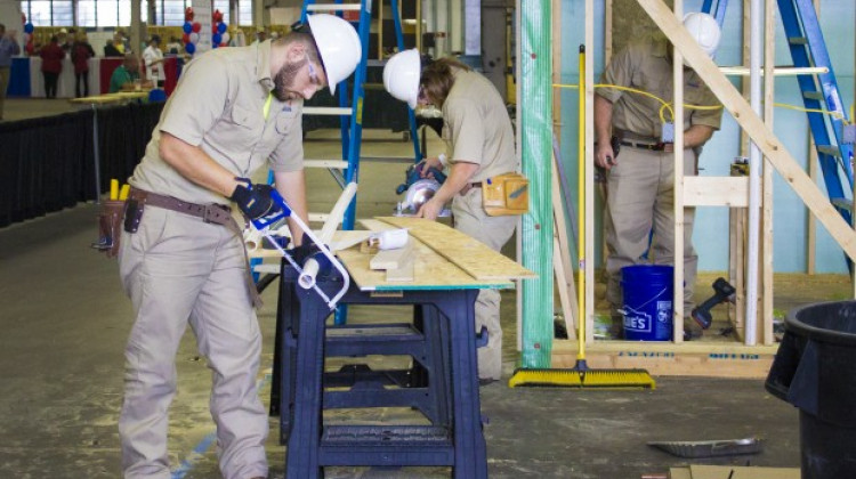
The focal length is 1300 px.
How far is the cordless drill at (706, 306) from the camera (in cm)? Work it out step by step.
Opposite edges: (731, 284), (695, 321)
True span: about 29.4 cm
Span in pixels = sqrt((731 - 695)^2 + (321 - 284)^2) = 52 px
Depth = focal length * true span / span in pixels = 1300 * 29.4 / 52 = 735.0 cm
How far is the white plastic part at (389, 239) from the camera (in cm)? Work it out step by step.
Opposite edges: (369, 242), (409, 236)
True span: about 16.3 cm
Span in pixels = sqrt((409 - 369)^2 + (242 - 236)^2) = 40 px
Depth = focal length * true span / span in pixels = 1300 * 16.3 / 40 = 529.8 cm
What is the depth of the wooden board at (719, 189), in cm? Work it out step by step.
Opposite edges: (682, 191), (748, 191)
True span: about 34.8 cm
Span in pixels = 748 - 682 = 66 px
Depth = focal length * true span / span in pixels = 1300 * 34.8 / 66 = 685.5 cm
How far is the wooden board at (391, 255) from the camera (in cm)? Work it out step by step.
Opposite edges: (369, 263), (413, 251)
True span: about 17.3 cm
Span in pixels = sqrt((413 - 369)^2 + (263 - 251)^2) = 46 px
Depth = focal length * true span / span in pixels = 1300 * 17.3 / 46 = 488.9 cm
